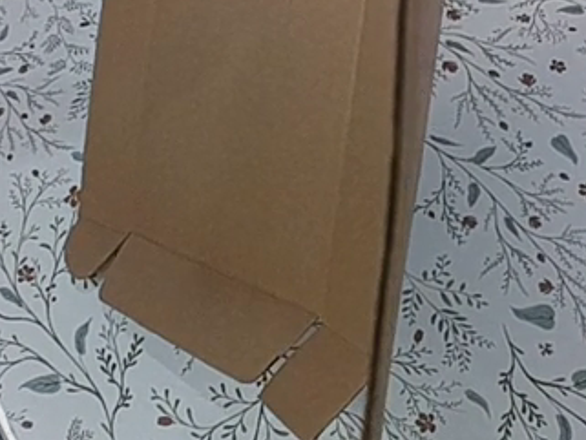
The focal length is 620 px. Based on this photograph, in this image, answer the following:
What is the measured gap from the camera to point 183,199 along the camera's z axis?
1.298 feet

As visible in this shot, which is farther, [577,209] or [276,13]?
[577,209]

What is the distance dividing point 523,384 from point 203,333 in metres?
0.219

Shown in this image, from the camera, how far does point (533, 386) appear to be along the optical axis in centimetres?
40.0

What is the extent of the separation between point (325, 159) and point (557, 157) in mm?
262

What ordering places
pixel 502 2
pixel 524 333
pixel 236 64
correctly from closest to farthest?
1. pixel 236 64
2. pixel 524 333
3. pixel 502 2

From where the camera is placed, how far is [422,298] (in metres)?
0.441

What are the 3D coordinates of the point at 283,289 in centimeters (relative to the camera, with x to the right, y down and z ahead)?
(-0.5, 4.1, 36.5)

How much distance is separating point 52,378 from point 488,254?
337 mm

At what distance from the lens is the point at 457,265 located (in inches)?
17.76

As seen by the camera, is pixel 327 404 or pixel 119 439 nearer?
pixel 327 404

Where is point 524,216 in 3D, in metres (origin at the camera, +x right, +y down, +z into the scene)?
(0.182, -0.002, 0.468)

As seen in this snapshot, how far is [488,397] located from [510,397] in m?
0.016

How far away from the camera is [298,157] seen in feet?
1.129

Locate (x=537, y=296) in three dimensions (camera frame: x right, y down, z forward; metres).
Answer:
(0.179, 0.058, 0.433)

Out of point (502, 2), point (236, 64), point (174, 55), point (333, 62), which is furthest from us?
point (502, 2)

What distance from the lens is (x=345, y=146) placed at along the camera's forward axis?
0.326 meters

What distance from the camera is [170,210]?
40.4 cm

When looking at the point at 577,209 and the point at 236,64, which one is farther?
the point at 577,209

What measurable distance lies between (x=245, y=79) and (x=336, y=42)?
63 mm

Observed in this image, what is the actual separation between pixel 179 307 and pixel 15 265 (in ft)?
0.563

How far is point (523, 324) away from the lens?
425mm

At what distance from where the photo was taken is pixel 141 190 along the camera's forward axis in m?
0.416
